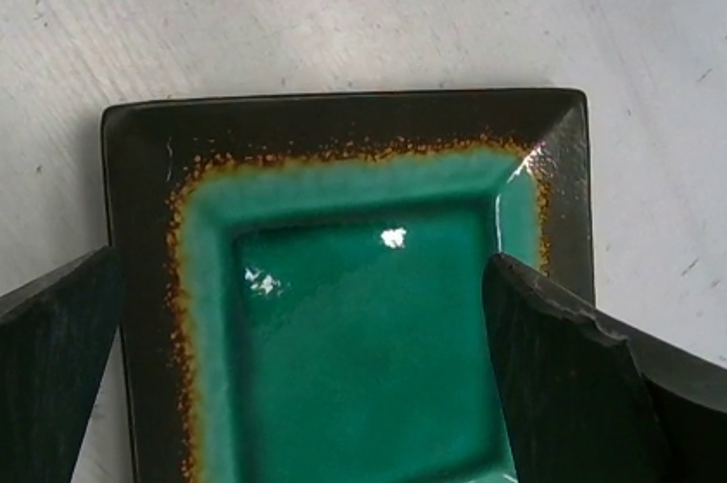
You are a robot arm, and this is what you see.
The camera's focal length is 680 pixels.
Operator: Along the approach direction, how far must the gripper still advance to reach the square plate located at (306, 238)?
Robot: 0.064 meters.
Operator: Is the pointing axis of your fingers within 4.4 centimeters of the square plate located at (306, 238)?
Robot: No.
